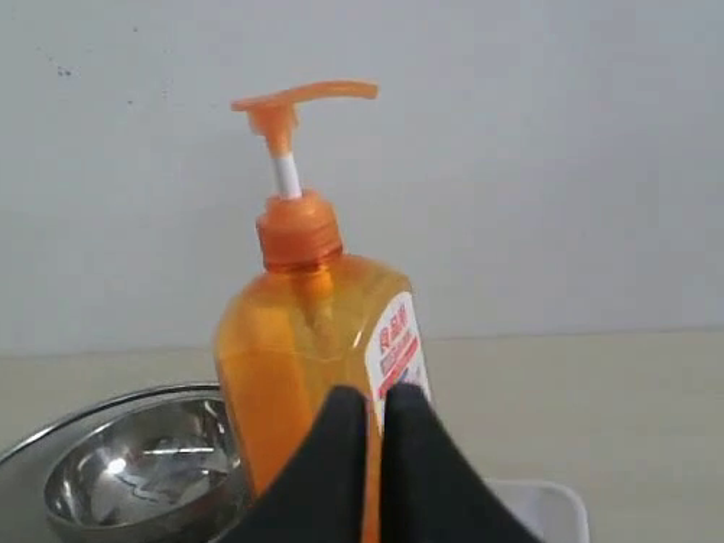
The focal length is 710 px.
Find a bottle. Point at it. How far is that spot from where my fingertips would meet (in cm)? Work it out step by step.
Where the fingertips would meet: at (376, 432), depth ≈ 12.0 cm
Bottle: at (325, 321), depth ≈ 30.5 cm
Ahead = object depth - fingertip depth = 30.5 - 12.0 = 18.5 cm
Right of the fingertips ≈ -2.3 cm
Down from the fingertips ≈ 0.2 cm
Straight-line distance = √(ahead² + right² + down²) = √(18.5² + (-2.3)² + 0.2²) = 18.6 cm
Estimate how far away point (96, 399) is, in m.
0.712
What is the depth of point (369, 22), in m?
0.627
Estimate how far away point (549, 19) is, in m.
0.596
